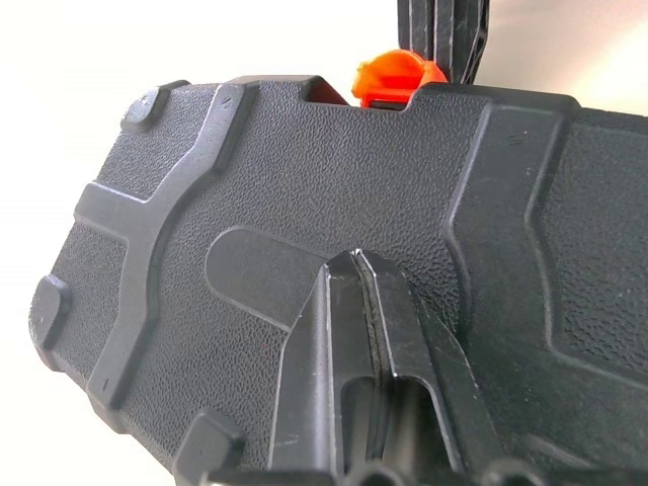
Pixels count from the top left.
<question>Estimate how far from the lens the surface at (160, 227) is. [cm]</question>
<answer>13.8 cm</answer>
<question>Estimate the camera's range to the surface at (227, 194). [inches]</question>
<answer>5.1 in</answer>
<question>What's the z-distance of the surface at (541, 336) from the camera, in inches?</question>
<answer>3.2 in</answer>
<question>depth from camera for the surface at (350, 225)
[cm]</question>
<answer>10.6 cm</answer>
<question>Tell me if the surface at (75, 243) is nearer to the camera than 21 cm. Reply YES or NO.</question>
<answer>YES</answer>
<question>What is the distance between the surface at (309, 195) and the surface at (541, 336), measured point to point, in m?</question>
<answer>0.068 m</answer>
